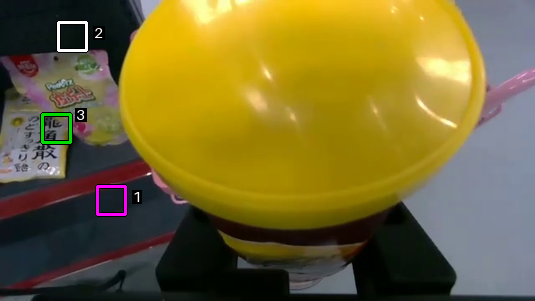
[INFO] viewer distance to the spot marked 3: 59.3 centimetres.
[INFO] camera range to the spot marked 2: 44.8 centimetres.
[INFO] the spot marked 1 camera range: 94.2 centimetres.
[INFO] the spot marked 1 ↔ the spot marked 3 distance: 42.0 centimetres.
